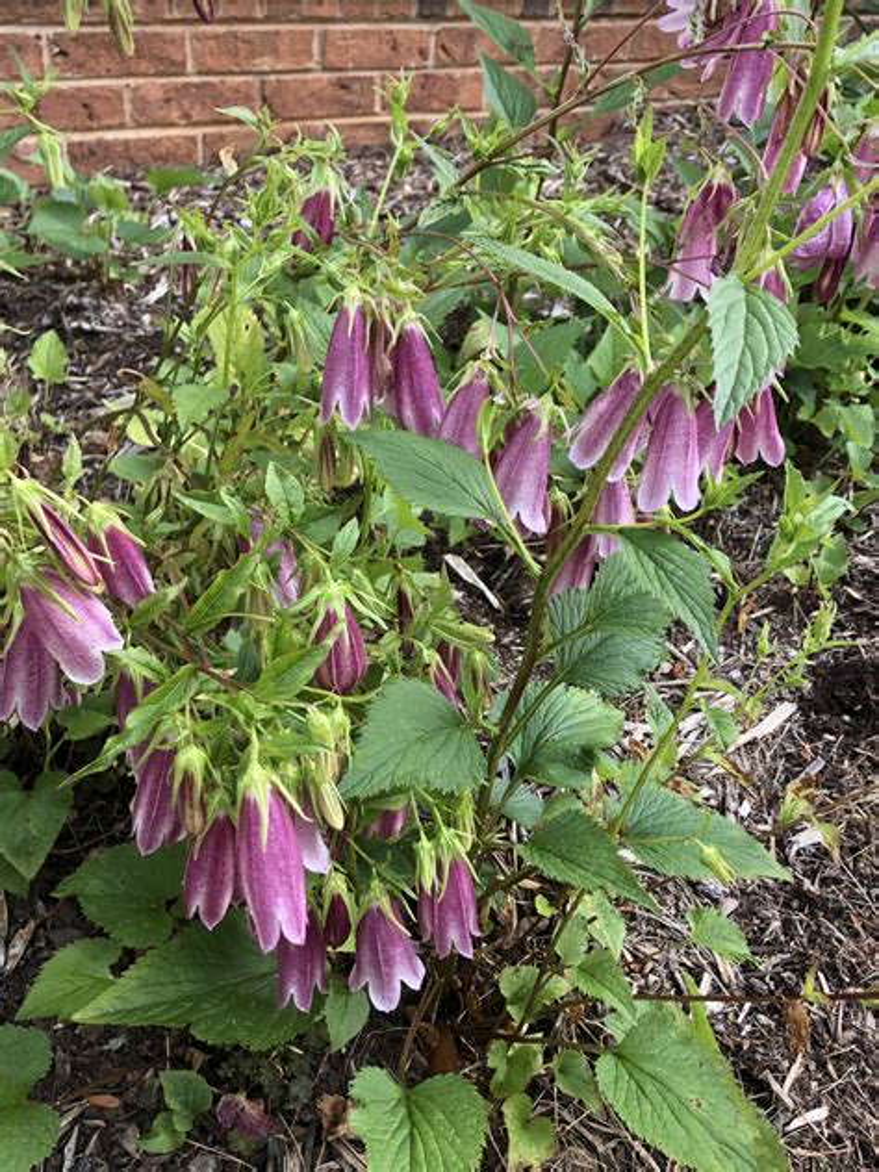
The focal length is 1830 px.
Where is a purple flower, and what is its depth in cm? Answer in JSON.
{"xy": [271, 870], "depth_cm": 69.3}
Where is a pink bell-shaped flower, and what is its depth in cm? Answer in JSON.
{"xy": [384, 957], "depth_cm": 77.8}
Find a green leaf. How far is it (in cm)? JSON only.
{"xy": [203, 991], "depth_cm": 82.7}
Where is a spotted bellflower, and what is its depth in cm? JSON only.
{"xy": [347, 369], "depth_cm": 77.7}
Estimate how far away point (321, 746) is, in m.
0.693
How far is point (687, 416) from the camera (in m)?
0.742
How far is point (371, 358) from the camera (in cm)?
78.4
